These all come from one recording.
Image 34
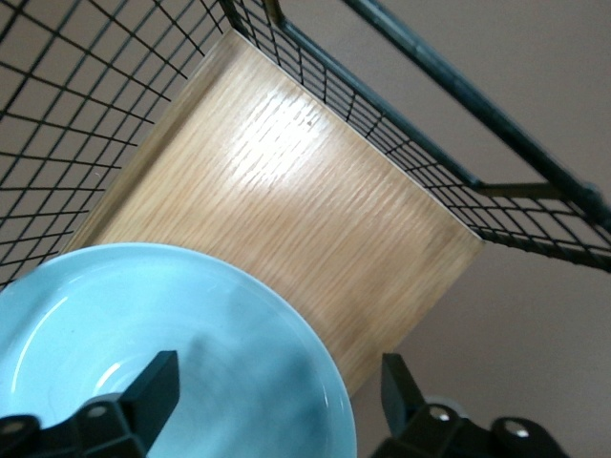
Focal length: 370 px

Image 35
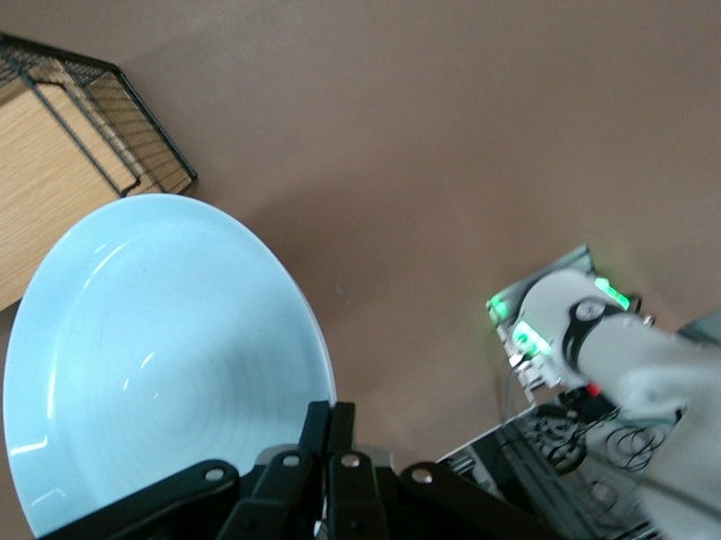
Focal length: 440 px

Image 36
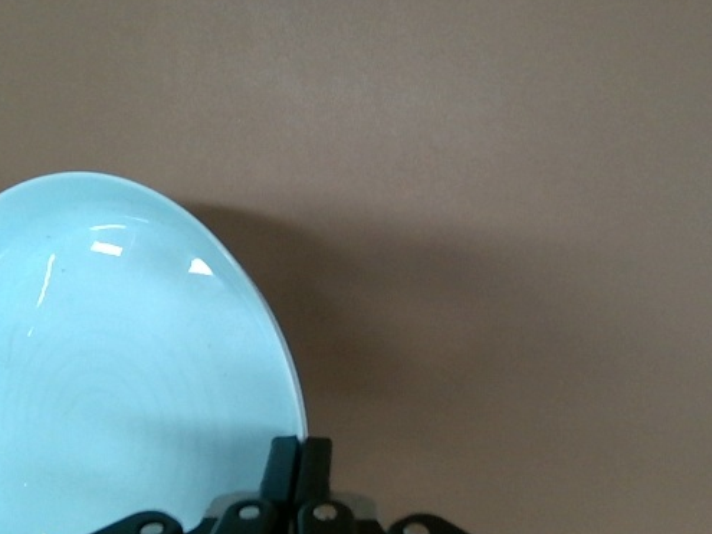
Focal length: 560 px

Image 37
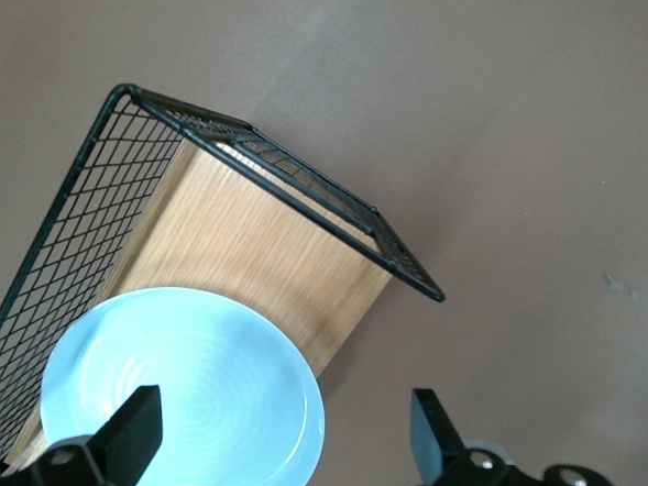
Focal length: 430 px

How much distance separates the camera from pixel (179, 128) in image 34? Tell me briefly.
I'd estimate 0.167 m.
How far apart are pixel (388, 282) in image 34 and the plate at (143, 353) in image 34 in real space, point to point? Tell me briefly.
My estimate is 0.117 m.
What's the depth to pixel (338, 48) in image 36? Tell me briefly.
Somewhere near 0.286 m.
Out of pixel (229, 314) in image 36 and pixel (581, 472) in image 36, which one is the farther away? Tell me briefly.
The farther one is pixel (581, 472) in image 36.
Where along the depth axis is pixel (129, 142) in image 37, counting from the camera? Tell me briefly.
Roughly 0.413 m.
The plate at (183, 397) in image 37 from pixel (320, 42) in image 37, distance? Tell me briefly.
Just about 0.319 m.
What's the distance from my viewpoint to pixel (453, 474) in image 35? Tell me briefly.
Looks like 0.111 m.
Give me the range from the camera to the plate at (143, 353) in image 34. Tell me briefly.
Its depth is about 0.168 m.
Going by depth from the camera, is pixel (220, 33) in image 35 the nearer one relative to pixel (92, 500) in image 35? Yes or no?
No.
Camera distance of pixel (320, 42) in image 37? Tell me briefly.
Roughly 0.388 m from the viewpoint.
